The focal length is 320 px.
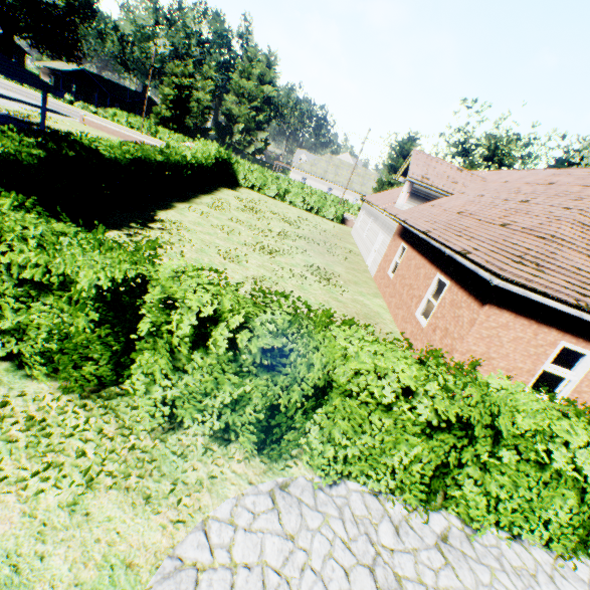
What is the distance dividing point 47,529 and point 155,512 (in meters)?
1.00

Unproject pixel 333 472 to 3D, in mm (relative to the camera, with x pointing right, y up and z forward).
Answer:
(550, -2534, 4599)

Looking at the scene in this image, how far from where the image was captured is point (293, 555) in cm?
382

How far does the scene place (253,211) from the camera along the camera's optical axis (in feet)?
74.1

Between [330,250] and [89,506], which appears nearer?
[89,506]

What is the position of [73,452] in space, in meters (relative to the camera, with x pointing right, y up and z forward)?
(-2.72, -1.94, 4.04)

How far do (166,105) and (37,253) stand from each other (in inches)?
2577

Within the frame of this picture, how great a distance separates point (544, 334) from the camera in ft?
24.7

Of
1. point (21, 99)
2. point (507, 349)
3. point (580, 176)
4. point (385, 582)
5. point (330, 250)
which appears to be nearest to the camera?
point (385, 582)

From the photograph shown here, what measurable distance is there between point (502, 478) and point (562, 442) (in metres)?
0.95

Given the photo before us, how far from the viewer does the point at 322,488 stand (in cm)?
475

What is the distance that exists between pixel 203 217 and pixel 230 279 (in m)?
7.50

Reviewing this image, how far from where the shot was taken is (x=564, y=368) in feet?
49.1

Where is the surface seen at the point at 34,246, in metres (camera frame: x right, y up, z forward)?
(-3.02, 0.57, 3.79)

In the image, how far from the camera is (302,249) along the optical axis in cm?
1781

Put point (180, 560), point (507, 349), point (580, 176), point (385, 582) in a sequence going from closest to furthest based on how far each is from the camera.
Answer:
1. point (180, 560)
2. point (385, 582)
3. point (507, 349)
4. point (580, 176)

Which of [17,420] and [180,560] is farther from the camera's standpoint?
[17,420]

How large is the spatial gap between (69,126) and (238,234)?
82.9ft

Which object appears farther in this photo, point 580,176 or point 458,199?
point 458,199

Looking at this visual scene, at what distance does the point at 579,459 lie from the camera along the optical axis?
418 centimetres

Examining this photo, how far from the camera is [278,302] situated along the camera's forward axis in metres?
4.79

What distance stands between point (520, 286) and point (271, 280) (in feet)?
24.6

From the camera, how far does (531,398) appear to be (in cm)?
504
